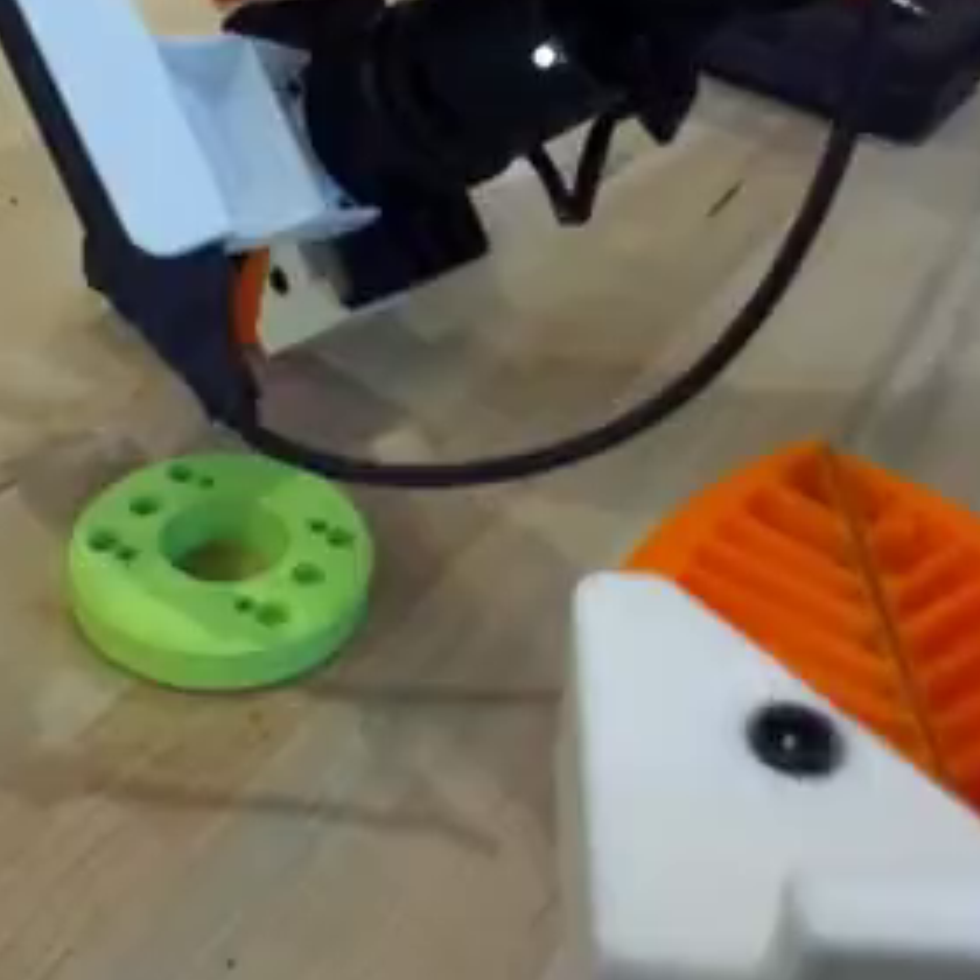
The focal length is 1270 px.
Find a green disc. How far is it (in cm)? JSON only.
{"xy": [222, 547], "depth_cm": 39.9}
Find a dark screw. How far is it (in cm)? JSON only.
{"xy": [789, 729], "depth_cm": 11.4}
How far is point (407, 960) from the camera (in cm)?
30.2
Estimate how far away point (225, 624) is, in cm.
35.4
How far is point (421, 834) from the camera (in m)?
0.330
